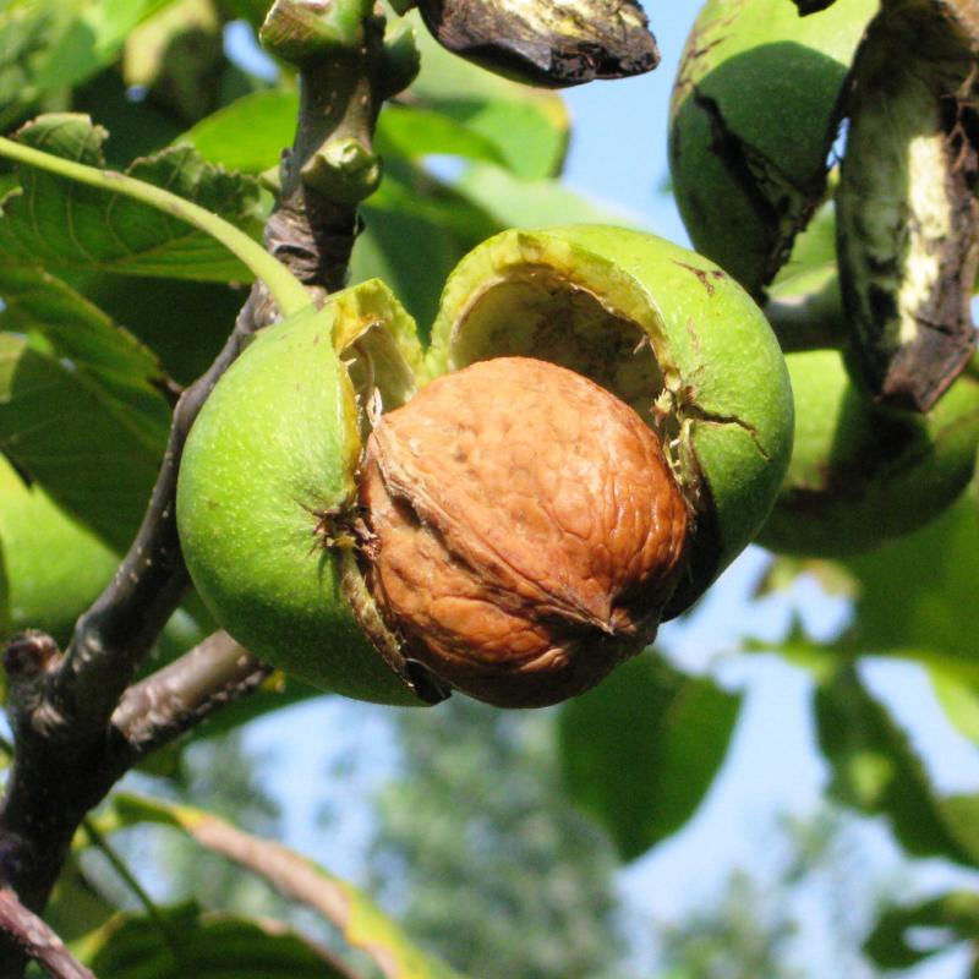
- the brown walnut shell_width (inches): 1.3
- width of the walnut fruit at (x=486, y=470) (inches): 2.6
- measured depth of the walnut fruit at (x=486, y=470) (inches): 10.1
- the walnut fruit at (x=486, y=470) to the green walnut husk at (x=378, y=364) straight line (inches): 1.0
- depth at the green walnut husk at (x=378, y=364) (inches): 10.8
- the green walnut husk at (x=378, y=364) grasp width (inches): 2.6
